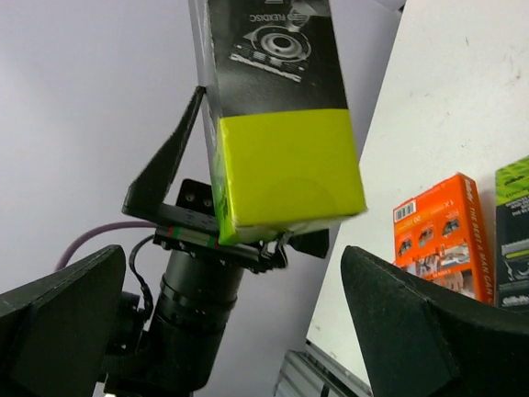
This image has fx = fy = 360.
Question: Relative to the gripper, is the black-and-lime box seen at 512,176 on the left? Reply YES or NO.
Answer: NO.

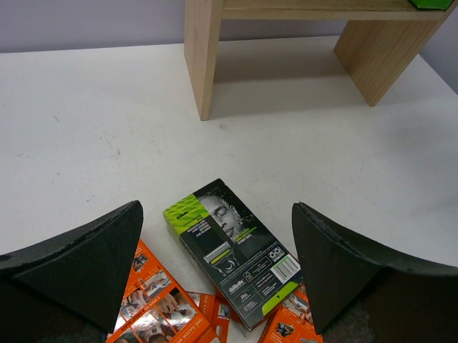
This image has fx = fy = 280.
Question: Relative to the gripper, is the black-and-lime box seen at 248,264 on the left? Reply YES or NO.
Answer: NO.

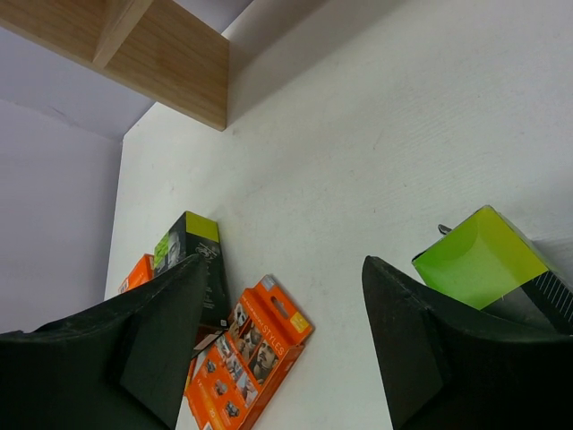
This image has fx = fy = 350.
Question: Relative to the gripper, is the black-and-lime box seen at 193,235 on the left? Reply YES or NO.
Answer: YES.

